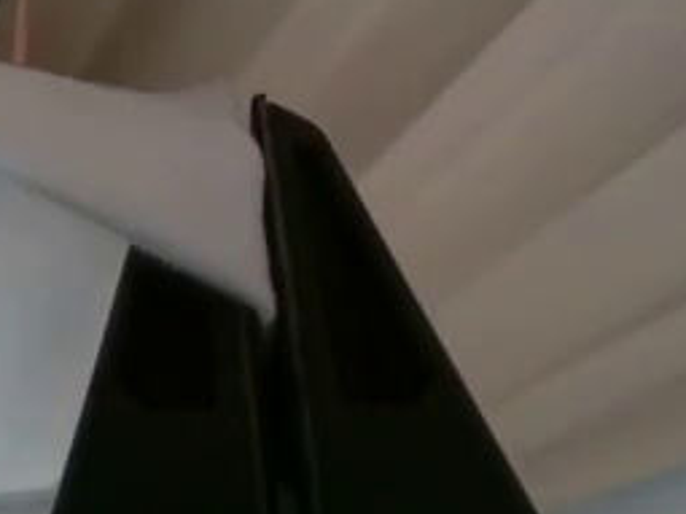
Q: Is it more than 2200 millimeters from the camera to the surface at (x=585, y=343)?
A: no
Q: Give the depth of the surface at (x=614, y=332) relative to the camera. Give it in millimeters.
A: 1094
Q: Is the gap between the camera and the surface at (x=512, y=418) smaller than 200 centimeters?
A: yes
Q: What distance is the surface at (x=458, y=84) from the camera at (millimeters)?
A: 805
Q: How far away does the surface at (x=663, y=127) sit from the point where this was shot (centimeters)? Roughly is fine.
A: 83
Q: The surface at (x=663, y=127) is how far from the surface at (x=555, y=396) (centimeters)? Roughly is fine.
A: 49
